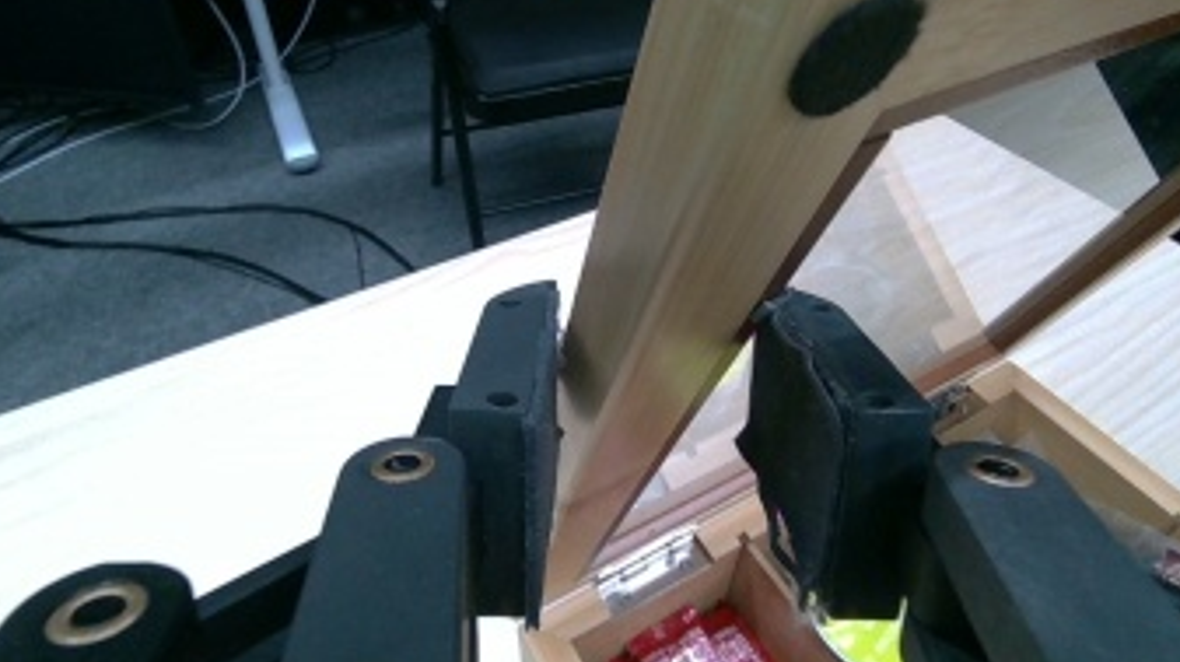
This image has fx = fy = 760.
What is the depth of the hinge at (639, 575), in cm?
25.1
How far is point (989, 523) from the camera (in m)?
0.062
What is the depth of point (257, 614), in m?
0.065
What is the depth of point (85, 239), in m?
1.461
